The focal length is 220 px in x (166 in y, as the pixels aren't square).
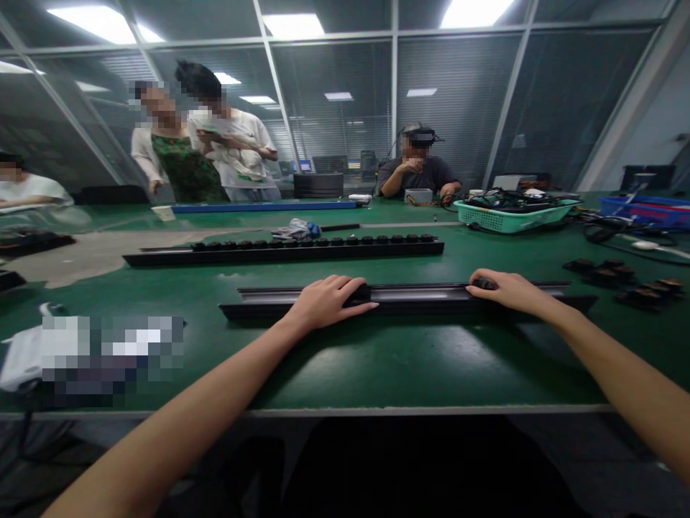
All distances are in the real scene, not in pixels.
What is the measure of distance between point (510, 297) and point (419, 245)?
368 mm

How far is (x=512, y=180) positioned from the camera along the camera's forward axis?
113.8 centimetres

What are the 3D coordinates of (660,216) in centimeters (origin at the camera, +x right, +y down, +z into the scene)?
(110.4, -20.2, 64.6)

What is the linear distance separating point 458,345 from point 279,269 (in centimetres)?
47.6

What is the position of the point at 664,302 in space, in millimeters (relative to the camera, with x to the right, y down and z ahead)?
(530, 96, 297)

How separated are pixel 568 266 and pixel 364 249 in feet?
1.68

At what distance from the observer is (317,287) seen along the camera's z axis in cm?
36.2

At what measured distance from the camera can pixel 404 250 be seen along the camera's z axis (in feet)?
2.10

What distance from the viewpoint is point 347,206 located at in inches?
50.98

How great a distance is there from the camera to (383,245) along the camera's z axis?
2.091 ft

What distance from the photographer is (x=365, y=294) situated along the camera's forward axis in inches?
14.71

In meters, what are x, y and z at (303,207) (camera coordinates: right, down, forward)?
(-0.228, -0.393, 1.355)

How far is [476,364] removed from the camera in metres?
0.27

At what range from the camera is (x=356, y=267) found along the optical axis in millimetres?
607

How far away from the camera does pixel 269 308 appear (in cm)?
46.7

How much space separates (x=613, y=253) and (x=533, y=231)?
0.878ft
